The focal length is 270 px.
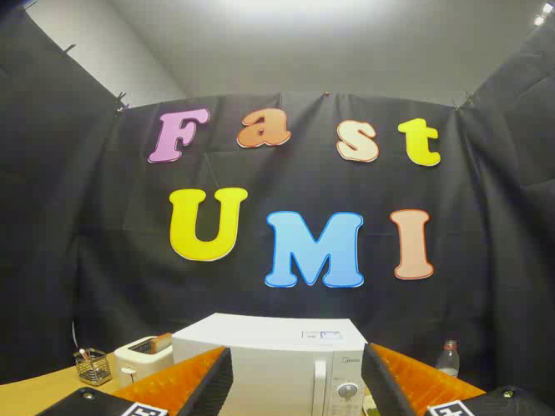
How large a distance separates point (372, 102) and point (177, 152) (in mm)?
928

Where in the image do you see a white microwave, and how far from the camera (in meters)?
(280, 381), 0.408 meters

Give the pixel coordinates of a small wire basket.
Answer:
(93, 365)

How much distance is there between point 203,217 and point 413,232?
793 millimetres

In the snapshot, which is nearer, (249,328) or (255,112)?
(249,328)

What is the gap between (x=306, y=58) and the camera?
2.214 meters

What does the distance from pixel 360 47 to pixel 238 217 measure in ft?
6.944

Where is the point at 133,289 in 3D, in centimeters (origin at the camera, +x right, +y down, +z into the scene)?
(-57.1, 34.0, 91.3)

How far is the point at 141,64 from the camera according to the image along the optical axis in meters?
2.075

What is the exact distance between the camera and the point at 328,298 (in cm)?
87.8

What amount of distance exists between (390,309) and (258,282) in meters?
0.483

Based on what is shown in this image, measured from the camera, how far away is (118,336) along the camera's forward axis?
84.1cm

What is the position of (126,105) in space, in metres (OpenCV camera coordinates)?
(-0.845, -0.683, 1.259)

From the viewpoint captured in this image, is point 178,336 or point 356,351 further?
point 178,336

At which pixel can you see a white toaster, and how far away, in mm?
(143, 358), 478 mm

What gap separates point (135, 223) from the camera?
100.7cm

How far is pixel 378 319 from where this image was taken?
32.69 inches

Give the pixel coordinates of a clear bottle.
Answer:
(448,358)

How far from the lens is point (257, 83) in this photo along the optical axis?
2.623 meters

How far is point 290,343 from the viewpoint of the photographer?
457 mm

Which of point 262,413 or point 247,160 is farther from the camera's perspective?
point 247,160
